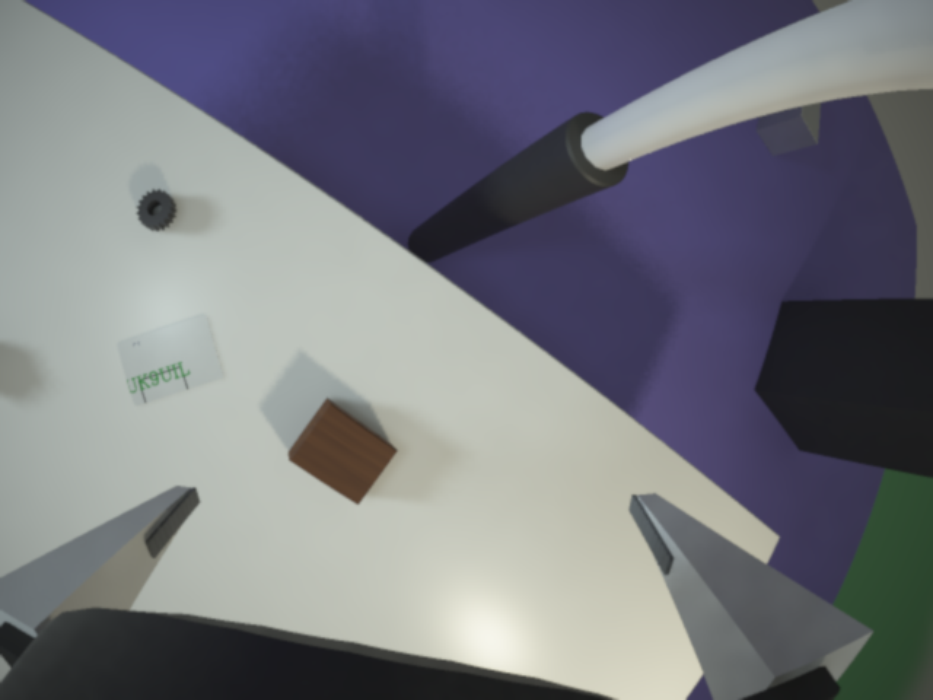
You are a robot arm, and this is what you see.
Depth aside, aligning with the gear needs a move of 0.237 meters left and 0.098 meters up.
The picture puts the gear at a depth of 0.288 meters.
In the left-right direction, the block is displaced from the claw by 0.081 meters left.
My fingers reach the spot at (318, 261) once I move 0.104 meters left, 0.037 meters up and 0.280 meters forward.
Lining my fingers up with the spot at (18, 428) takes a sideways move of 0.380 meters left.
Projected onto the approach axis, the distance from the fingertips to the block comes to 0.224 meters.
